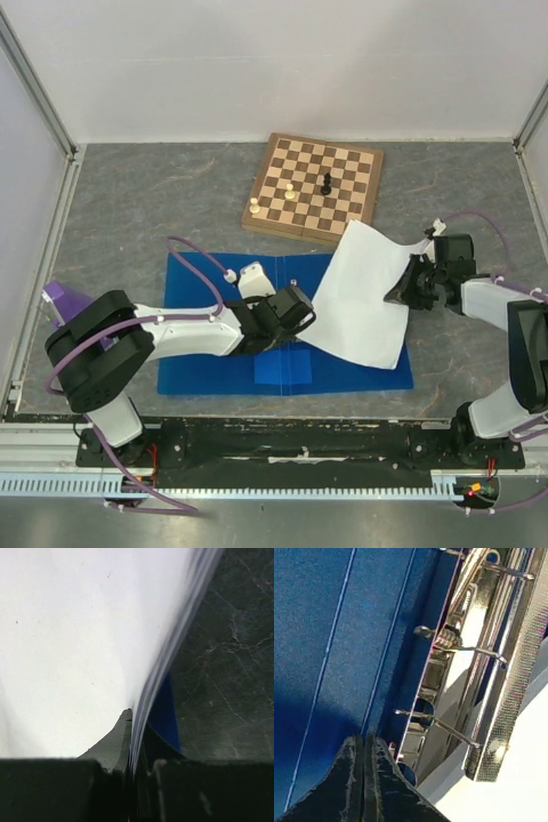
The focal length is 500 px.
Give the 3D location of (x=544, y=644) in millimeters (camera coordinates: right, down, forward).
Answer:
(45, -14, 173)

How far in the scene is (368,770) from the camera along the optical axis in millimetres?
114

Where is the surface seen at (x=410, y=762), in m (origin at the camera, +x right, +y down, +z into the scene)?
(-0.001, 0.024, 0.155)

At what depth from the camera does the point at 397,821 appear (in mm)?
85

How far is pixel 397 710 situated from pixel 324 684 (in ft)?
0.083

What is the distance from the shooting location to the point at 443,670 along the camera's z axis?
0.495ft

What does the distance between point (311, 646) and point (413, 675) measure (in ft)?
0.108

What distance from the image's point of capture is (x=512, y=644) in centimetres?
14.3

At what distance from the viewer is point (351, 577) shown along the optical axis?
5.40 inches

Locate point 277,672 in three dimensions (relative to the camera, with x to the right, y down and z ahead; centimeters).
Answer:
(-3.7, -0.3, 13.5)

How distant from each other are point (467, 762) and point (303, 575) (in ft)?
0.238

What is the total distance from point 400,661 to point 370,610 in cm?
1.9

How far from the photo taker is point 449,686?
0.152m

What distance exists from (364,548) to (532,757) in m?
0.097

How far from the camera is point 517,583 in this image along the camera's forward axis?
142 millimetres

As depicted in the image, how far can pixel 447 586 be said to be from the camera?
0.145 metres

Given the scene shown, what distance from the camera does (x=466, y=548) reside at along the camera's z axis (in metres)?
0.144

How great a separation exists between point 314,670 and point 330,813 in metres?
0.060
